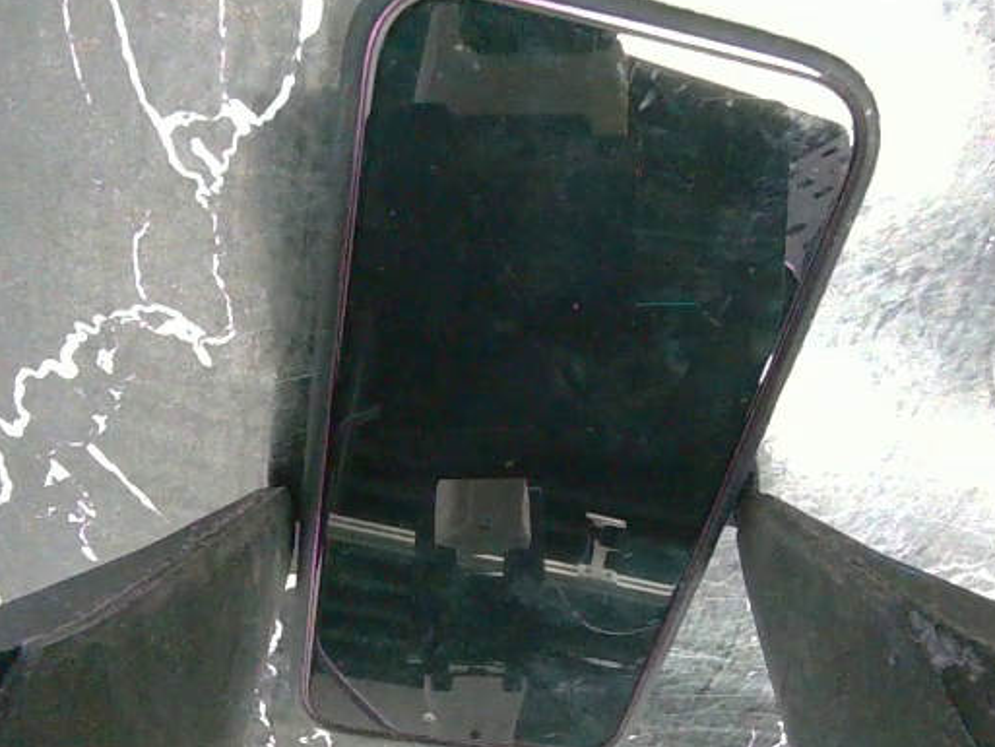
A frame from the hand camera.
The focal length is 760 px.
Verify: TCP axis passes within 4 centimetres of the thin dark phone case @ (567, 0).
No.
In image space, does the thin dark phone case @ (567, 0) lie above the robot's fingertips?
Yes.
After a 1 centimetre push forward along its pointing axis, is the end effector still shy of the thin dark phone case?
Yes.
